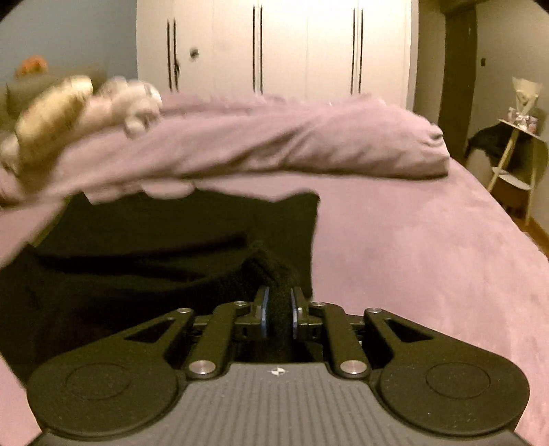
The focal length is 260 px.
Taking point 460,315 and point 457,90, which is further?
point 457,90

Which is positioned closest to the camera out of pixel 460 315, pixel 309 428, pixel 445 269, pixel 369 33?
pixel 309 428

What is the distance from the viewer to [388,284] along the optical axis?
28.6cm

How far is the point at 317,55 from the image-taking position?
1643mm

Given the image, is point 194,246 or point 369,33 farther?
point 369,33

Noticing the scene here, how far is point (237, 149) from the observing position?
58.6 cm

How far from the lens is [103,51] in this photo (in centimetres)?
133.1

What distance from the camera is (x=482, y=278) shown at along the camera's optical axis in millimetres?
274

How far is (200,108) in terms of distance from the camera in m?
0.877

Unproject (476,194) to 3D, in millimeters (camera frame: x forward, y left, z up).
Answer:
(508, -507, 93)

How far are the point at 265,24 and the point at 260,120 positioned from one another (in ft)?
5.398

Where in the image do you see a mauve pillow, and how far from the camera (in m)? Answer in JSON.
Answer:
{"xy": [309, 144], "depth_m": 0.569}

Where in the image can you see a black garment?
(165, 237)

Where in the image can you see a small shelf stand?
(514, 180)

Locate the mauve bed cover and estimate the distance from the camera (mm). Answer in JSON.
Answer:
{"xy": [429, 247], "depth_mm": 341}

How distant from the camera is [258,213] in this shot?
0.391 metres

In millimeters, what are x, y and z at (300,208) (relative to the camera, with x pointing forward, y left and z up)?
(382, -31, 34)

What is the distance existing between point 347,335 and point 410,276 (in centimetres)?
26.7

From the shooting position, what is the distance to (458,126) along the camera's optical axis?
7.456 ft

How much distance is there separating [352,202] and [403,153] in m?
0.215

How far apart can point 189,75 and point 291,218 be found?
2.155 metres
